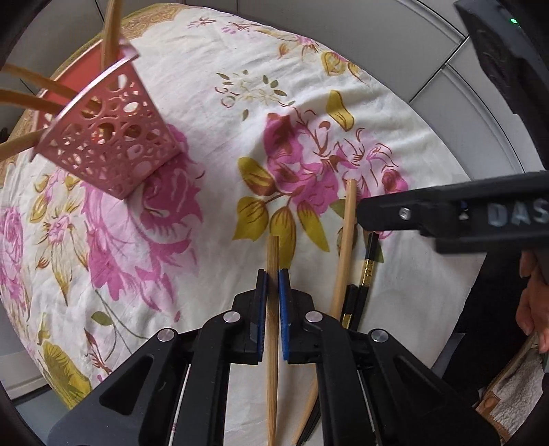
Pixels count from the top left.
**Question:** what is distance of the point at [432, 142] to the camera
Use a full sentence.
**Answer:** The z-distance from the camera to the point at [432, 142] is 17.8 cm.

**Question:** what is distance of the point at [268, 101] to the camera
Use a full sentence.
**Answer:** The z-distance from the camera to the point at [268, 101] is 17.0 cm.

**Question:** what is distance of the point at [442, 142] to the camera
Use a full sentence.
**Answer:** The z-distance from the camera to the point at [442, 142] is 18.2 cm.

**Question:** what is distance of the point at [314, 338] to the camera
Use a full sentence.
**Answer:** The z-distance from the camera to the point at [314, 338] is 7.0 cm.

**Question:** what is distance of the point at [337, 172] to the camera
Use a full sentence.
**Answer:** The z-distance from the camera to the point at [337, 172] is 16.2 cm.

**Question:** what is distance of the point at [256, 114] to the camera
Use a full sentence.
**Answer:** The z-distance from the camera to the point at [256, 114] is 16.7 cm.

